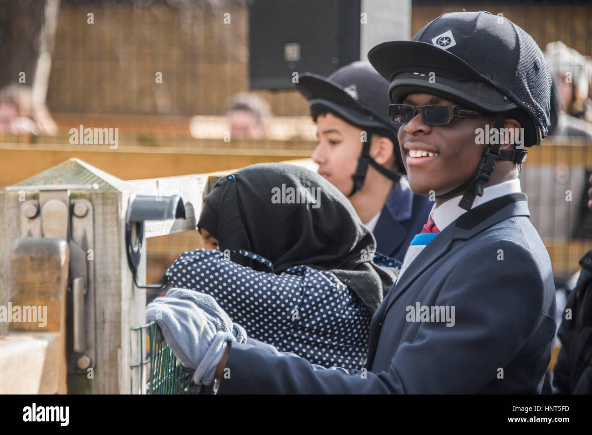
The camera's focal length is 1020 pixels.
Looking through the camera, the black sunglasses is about 4.7 feet away.
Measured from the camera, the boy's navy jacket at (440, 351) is 4.2 feet away.
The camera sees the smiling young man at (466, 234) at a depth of 4.6 feet.
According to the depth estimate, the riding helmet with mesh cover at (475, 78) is 4.7 feet from the camera.
